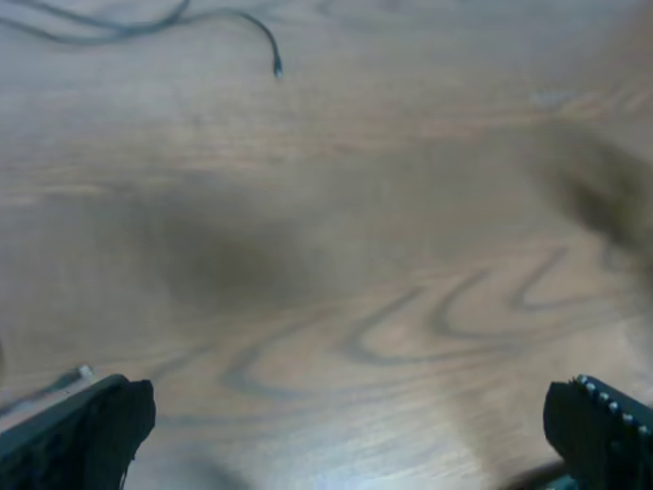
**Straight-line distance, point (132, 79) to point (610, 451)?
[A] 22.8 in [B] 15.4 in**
[A] 22.8 in

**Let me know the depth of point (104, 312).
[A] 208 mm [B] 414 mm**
[B] 414 mm

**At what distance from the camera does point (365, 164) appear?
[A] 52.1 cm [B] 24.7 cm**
[A] 52.1 cm

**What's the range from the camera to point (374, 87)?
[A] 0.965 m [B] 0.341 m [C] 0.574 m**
[C] 0.574 m

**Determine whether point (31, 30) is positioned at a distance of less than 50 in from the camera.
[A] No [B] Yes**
[B] Yes

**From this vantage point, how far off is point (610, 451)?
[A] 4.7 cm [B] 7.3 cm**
[B] 7.3 cm

